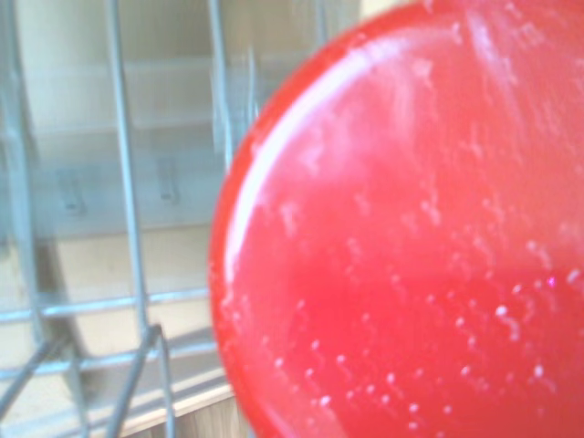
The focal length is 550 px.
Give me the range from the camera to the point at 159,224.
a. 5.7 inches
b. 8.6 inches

b

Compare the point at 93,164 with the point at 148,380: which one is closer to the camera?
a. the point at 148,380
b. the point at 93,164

b

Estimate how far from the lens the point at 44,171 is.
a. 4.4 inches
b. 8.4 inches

b

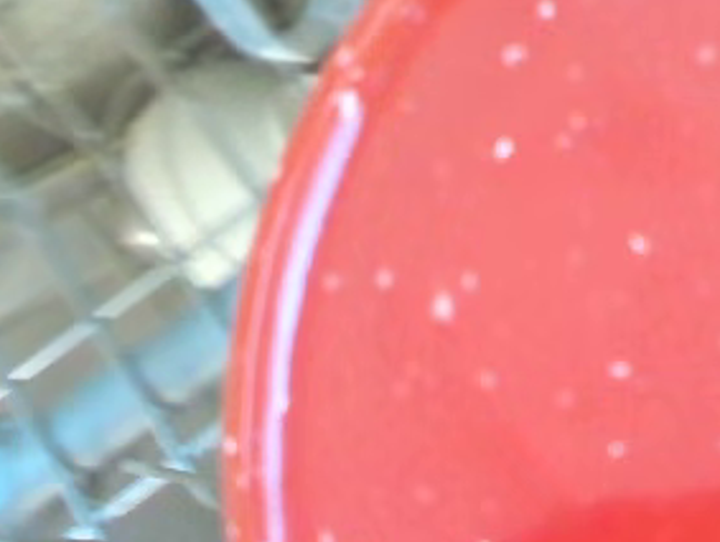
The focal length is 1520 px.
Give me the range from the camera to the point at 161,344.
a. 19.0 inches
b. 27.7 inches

a

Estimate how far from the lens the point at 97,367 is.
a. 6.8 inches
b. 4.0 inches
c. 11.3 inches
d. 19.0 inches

d

